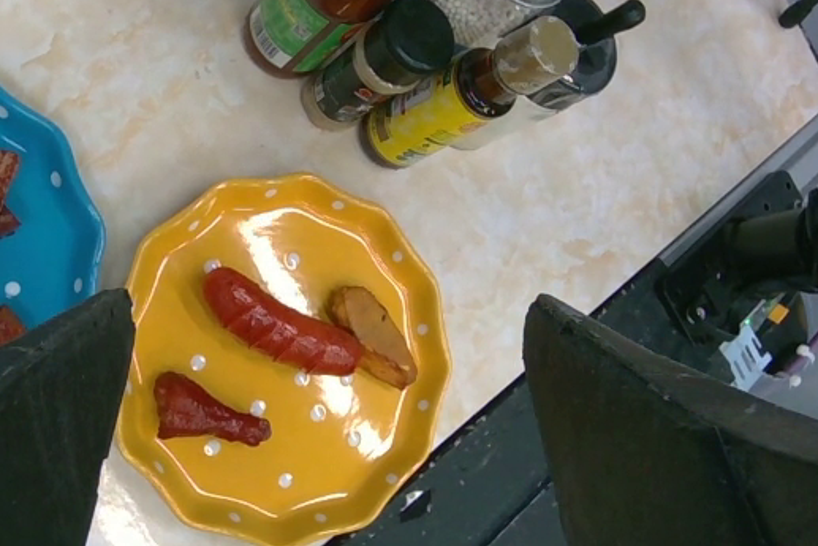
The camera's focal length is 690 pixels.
Q: Length of the sausage at pixel (298,341) (longest side)? Reply in plain English.
A: Roughly 9 cm at its longest.
Q: How far into the scene is the yellow dotted plate, counting from the camera? Reply in plain English.
A: Around 37 cm.
Q: Estimate depth: the sausage at pixel (298,341). Reply in plain English.
A: About 35 cm.
Q: Quick check: how far is the sausage at pixel (298,341) from the yellow dotted plate at pixel (293,491)? Reply in plain English.
A: Somewhere around 9 cm.
Q: Can the hand, opened 4 cm, get around the sausage at pixel (298,341)? Write 1 for yes and 0 for no.
A: 1
